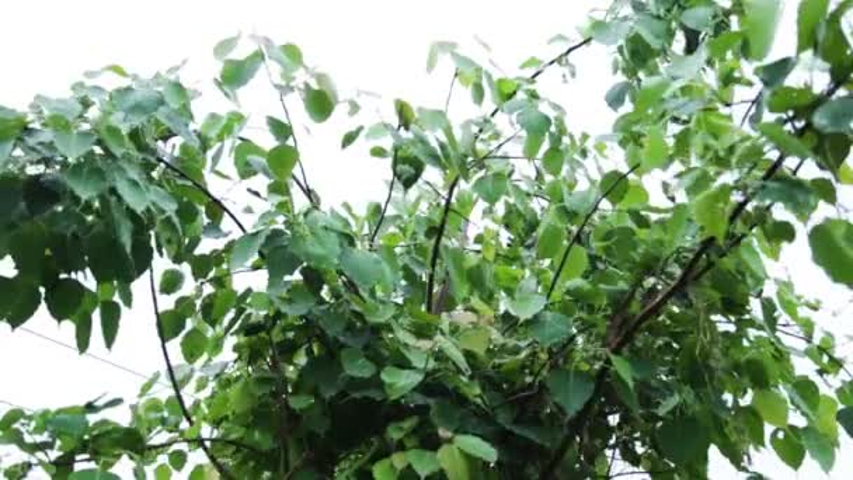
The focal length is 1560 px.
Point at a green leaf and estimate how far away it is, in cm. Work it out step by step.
Pixel: (790, 195)
Edge pixels: (763, 184), (817, 205)
Apparent size = sqrt((817 - 763)^2 + (205 - 184)^2) = 58 px
Real size: about 8.1 cm
Depth = focal length * real size / apparent size = 1560 * 8.1 / 58 = 217.9 cm
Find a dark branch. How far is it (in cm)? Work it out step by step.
Pixel: (584, 225)
Edge pixels: (546, 298), (634, 164)
Apparent size = sqrt((634 - 546)^2 + (298 - 164)^2) = 160 px
Real size: about 27.8 cm
Depth = focal length * real size / apparent size = 1560 * 27.8 / 160 = 271.1 cm
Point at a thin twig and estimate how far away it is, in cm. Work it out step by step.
Pixel: (490, 153)
Edge pixels: (425, 308), (585, 38)
Apparent size = sqrt((585 - 425)^2 + (308 - 38)^2) = 314 px
Real size: about 59.0 cm
Depth = focal length * real size / apparent size = 1560 * 59.0 / 314 = 293.1 cm
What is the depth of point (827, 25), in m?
2.109
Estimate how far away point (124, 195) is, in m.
2.403
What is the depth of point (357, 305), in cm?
271.0
